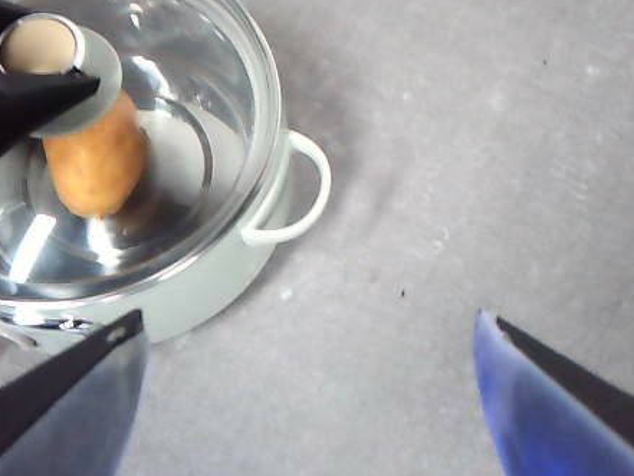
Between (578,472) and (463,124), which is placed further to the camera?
(463,124)

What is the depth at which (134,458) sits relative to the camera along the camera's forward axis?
1.460 ft

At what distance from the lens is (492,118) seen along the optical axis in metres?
0.527

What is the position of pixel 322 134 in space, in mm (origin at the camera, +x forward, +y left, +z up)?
(521, -5, 84)

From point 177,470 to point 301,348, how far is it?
11.4 cm

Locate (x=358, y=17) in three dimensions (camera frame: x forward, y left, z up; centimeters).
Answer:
(55.7, -3.6, 19.2)

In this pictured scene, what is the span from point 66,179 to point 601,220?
1.269ft

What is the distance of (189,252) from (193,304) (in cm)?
5.9

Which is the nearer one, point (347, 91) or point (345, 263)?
point (345, 263)

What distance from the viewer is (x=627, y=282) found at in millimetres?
485

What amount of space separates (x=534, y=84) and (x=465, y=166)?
98 millimetres

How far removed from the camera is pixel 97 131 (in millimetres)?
397

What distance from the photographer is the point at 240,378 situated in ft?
1.515

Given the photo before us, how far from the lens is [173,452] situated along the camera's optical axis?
0.446 metres

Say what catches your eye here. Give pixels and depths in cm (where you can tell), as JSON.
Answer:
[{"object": "potato", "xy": [98, 156], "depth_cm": 39.6}, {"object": "grey tabletop", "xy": [532, 117], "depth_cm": 52.8}, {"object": "glass lid", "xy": [184, 45]}, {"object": "pot", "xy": [200, 276], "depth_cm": 36.9}]

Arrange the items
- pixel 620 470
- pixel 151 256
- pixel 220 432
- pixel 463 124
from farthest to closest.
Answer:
pixel 463 124 → pixel 220 432 → pixel 151 256 → pixel 620 470

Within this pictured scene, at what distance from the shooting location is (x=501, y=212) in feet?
1.648

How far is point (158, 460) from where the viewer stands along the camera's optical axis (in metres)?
0.444
